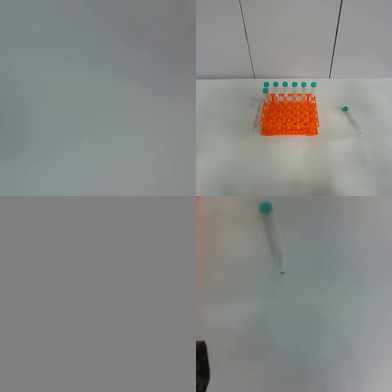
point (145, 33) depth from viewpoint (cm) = 41.3
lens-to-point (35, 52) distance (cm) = 38.7
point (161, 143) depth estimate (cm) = 37.6
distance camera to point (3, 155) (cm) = 35.0
